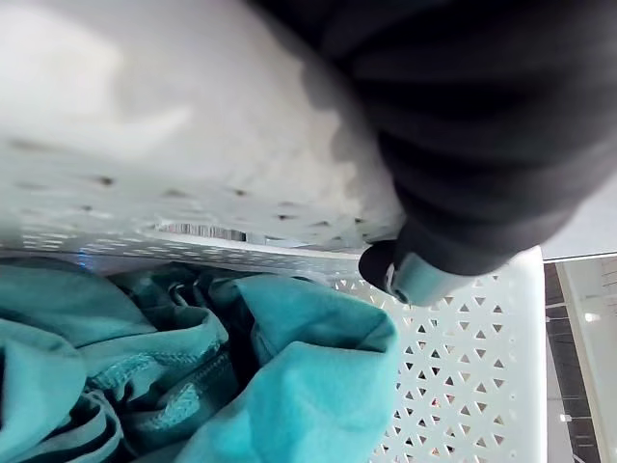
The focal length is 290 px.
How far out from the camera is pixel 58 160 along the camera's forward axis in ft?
0.144

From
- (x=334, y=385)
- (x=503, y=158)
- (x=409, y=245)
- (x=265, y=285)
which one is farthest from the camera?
(x=265, y=285)

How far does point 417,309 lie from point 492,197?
0.475ft

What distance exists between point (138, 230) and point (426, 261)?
78 mm

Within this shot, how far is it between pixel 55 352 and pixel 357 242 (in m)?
0.105

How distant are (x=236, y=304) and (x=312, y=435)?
0.076 metres

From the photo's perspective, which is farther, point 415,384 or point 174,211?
point 415,384

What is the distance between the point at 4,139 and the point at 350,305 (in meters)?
0.135

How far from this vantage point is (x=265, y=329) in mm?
150

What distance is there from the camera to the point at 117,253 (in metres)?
0.116

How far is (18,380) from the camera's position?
8.2 centimetres

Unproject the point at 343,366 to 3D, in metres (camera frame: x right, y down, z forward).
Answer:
(0.012, 0.051, 0.119)

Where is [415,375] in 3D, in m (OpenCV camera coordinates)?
(0.062, 0.083, 0.180)

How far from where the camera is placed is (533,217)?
5.5 centimetres

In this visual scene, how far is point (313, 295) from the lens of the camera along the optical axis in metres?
0.149

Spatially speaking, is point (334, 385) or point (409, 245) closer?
point (409, 245)

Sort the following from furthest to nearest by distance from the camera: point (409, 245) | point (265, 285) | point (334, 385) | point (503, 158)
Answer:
1. point (265, 285)
2. point (334, 385)
3. point (409, 245)
4. point (503, 158)

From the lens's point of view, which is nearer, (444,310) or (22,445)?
(22,445)

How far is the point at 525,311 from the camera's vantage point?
0.490 ft

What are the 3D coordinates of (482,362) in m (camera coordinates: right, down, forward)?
(0.091, 0.066, 0.159)

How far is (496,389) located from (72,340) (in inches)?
7.78

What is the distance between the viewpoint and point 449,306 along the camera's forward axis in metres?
0.171

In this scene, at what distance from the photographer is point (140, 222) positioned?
0.072m
